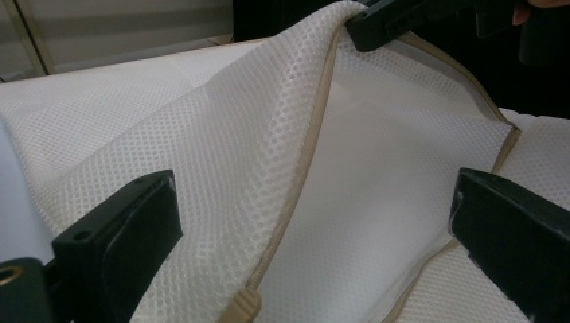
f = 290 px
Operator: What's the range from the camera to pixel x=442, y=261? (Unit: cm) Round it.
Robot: 22
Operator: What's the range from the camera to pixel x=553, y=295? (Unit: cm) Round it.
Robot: 6
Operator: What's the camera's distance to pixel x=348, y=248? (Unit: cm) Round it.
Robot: 22
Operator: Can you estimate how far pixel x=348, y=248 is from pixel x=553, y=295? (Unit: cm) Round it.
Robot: 16
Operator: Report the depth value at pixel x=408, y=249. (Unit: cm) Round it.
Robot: 22
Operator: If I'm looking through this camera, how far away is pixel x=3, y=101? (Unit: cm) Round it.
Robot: 28
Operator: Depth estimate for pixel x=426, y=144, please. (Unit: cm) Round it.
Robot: 32
